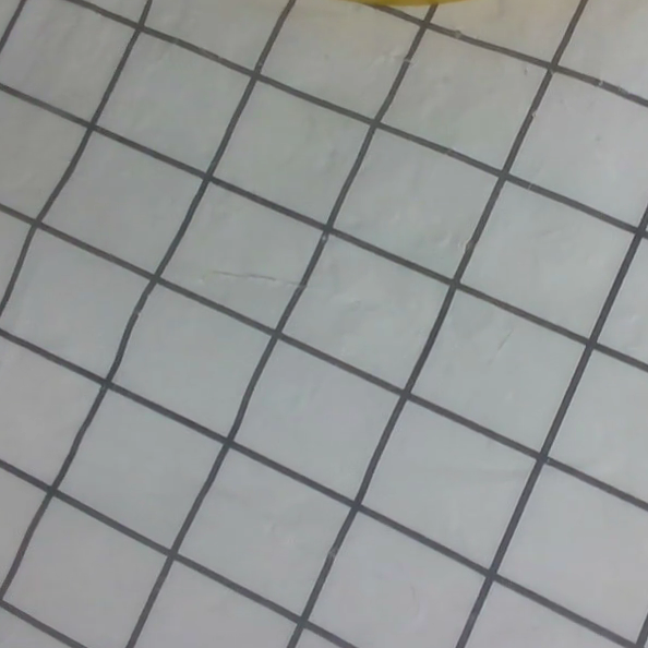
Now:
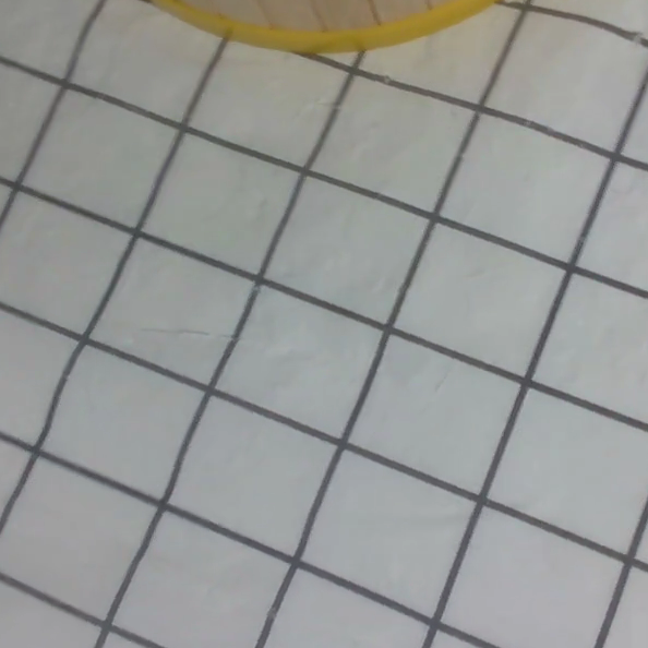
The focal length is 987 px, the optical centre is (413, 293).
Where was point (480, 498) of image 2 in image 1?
[541, 455]
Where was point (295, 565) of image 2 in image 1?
[355, 509]
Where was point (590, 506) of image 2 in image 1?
[647, 467]
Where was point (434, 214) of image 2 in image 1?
[504, 172]
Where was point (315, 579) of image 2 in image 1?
[375, 524]
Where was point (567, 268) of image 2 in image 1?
[636, 233]
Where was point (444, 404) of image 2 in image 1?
[506, 360]
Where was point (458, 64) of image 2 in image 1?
[531, 21]
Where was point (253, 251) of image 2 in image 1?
[322, 201]
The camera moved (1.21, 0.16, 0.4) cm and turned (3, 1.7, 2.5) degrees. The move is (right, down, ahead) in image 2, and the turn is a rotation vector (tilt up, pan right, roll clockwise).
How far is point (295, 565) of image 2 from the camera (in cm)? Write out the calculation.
Match in image 1: (355, 509)
Lens distortion: small
With the camera's turn undone = (355, 509) rotated by (-3, -1.7, -2.5) degrees = (335, 567)
Disparity in x = 335 − 295 = 40 px
Pixels from centre = 335 − 413 = -78 px
Depth = (focal length × move right − pixels from centre × move ahead) / disparity = (987 × 1.21 − (-78) × 0.4) / 40 = (1194.27 − (-31.2)) / 40 = 1225.47 / 40 = 30.6 cm
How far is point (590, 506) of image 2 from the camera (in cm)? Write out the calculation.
Match in image 1: (647, 467)
Lens distortion: small
With the camera's turn undone = (647, 467) rotated by (-3, -1.7, -2.5) degrees = (627, 510)
Disparity in x = 627 − 590 = 37 px
Pixels from centre = 627 − 413 = 214 px
Depth = (focal length × move right − pixels from centre × move ahead) / disparity = (987 × 1.21 − 214 × 0.4) / 37 = (1194.27 − 85.6) / 37 = 1108.67 / 37 = 30.0 cm
